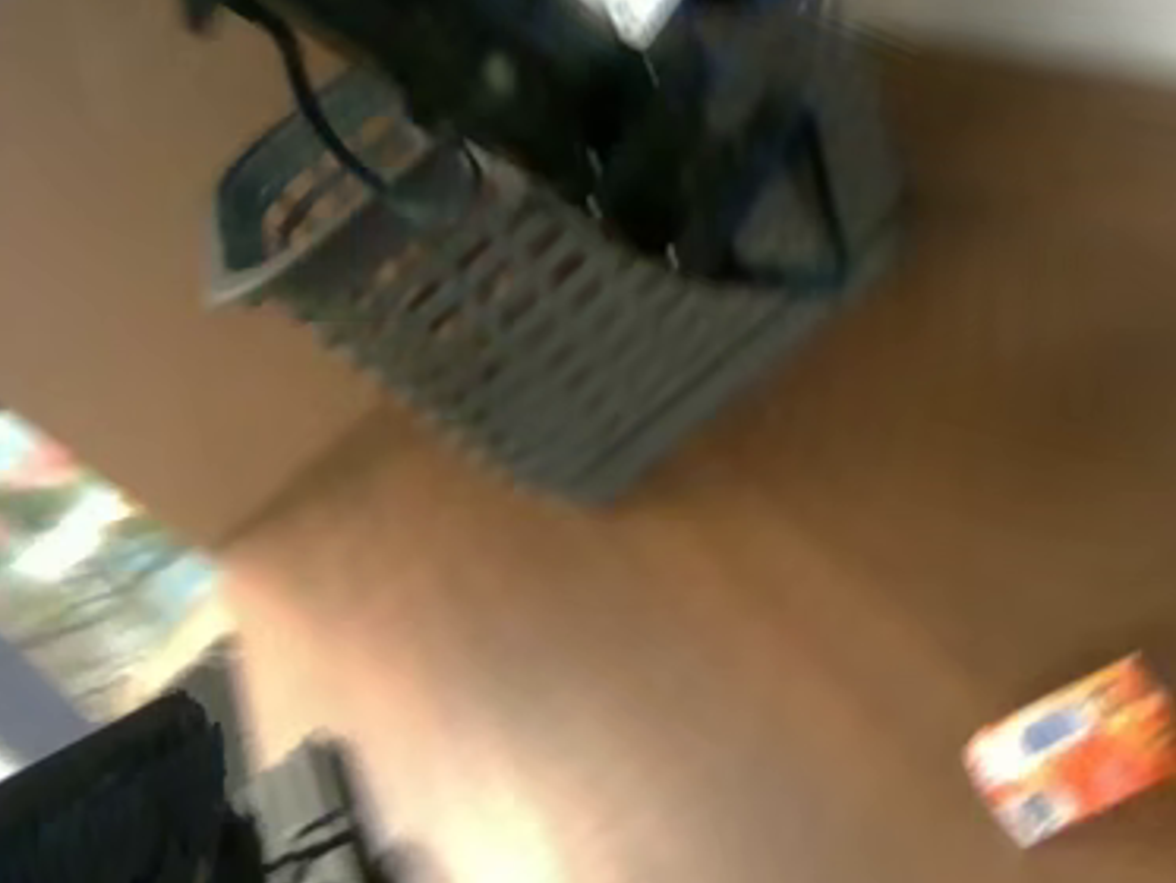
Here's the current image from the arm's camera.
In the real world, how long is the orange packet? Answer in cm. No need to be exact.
8 cm.
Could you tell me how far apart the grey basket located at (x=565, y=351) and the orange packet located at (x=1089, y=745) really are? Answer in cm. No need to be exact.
38 cm.
